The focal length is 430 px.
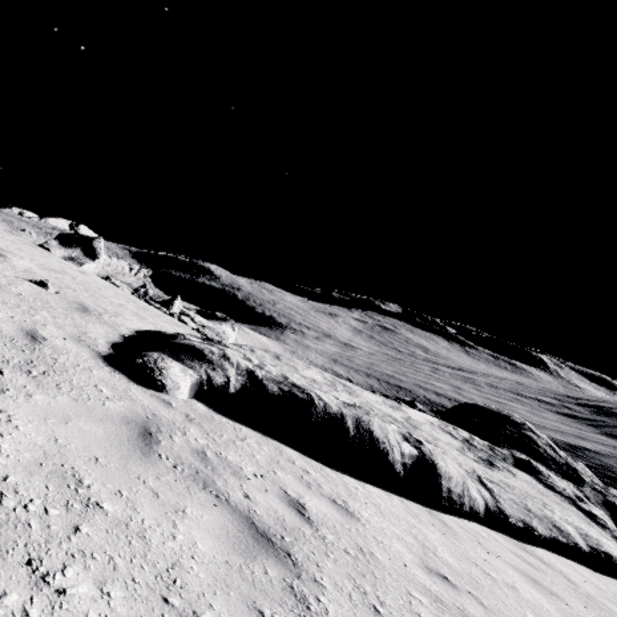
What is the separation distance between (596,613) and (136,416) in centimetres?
809

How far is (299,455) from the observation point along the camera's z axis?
7.32 metres

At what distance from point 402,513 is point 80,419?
17.4 feet

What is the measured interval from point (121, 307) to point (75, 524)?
1090 cm

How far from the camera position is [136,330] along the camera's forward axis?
10329mm

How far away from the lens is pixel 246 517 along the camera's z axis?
14.1ft

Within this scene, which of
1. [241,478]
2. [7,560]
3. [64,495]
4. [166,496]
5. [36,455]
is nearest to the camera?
[7,560]

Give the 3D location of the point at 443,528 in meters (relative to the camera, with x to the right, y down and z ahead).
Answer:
(2.25, 3.70, 7.82)

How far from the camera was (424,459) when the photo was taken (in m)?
9.22

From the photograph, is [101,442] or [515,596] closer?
[101,442]

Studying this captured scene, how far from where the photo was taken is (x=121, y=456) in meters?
4.03

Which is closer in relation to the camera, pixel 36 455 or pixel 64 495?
pixel 64 495

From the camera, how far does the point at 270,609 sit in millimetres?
3231

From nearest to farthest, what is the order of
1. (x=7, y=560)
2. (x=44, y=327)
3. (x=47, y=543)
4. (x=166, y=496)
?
(x=7, y=560) < (x=47, y=543) < (x=166, y=496) < (x=44, y=327)

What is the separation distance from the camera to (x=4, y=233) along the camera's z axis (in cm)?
1659

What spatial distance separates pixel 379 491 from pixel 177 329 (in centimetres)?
1053

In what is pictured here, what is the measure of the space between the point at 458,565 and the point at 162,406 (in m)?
4.62

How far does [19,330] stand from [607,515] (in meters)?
20.2

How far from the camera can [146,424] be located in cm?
505

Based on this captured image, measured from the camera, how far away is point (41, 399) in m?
4.18

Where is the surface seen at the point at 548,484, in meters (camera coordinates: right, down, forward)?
(8.45, 6.18, 16.52)

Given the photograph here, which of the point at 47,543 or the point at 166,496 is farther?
the point at 166,496

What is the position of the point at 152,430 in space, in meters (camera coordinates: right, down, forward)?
(-1.85, 1.40, 4.99)
